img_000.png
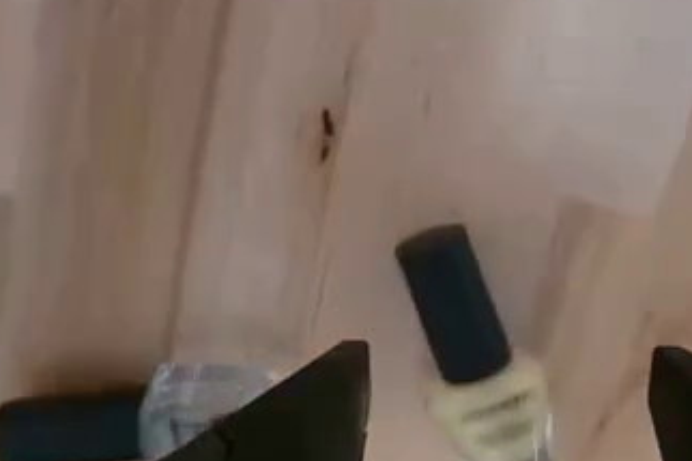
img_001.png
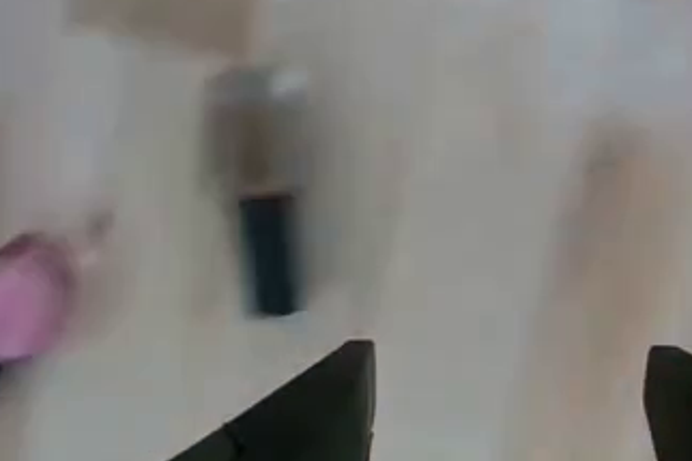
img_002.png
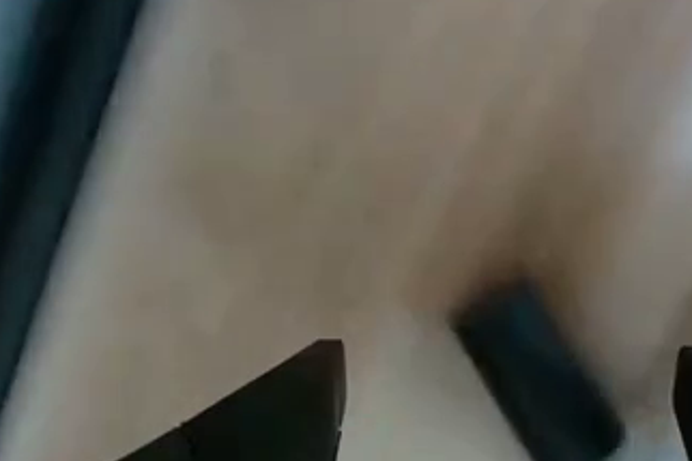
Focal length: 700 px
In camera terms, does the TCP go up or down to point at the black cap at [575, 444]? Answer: Down
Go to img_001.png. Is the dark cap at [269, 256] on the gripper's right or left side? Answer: Left
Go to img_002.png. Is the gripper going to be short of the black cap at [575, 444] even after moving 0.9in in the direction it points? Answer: No
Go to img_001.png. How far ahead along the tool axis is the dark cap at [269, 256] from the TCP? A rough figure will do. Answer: About 3in
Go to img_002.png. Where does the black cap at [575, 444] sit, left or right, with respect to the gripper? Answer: Right
